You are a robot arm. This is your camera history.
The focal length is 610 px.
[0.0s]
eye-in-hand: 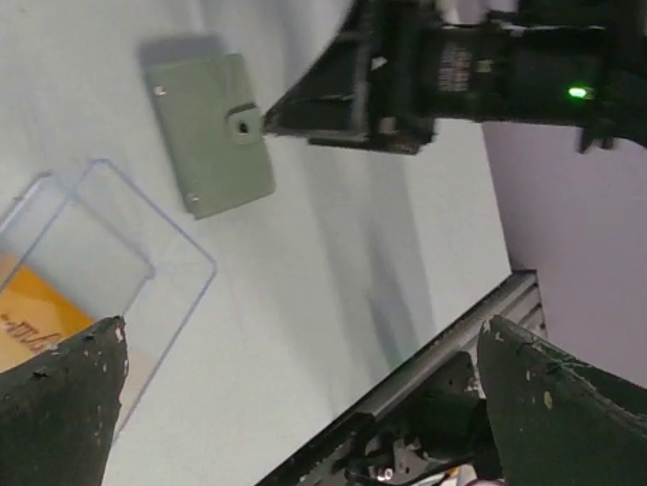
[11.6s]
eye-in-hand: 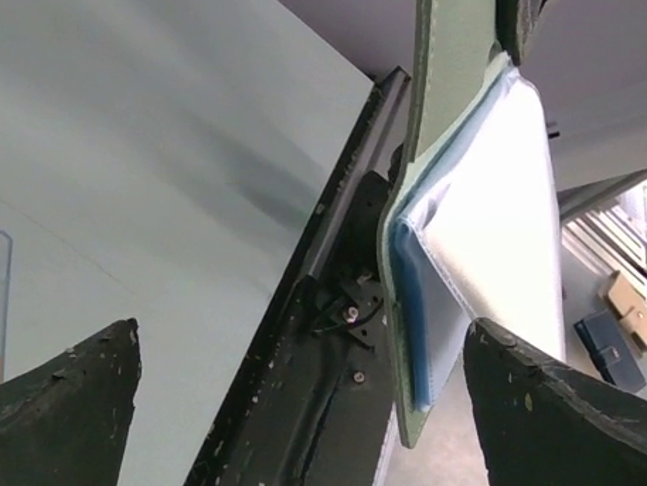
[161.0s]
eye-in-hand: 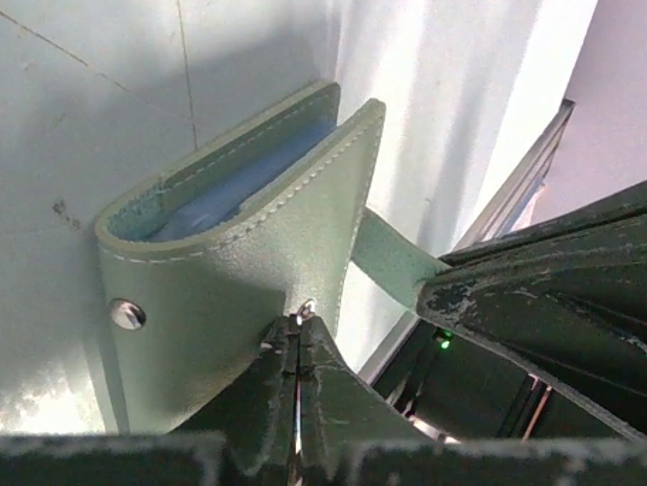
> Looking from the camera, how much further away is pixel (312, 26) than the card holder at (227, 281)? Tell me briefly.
Roughly 0.9 in.
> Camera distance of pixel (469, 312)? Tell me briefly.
Close to 6.5 in.
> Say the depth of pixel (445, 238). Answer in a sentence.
It's about 13.4 in away.
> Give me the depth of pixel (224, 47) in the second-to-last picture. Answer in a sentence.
Its depth is about 24.5 in.
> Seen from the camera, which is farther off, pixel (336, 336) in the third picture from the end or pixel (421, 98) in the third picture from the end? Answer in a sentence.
The more distant is pixel (336, 336) in the third picture from the end.
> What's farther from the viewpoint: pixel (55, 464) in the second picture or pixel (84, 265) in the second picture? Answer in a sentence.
It would be pixel (84, 265) in the second picture.
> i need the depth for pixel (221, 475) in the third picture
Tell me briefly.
1.4 in, roughly.
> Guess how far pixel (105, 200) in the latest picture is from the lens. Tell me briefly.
Estimated at 3.9 in.
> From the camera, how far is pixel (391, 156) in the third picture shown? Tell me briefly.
8.3 in, roughly.
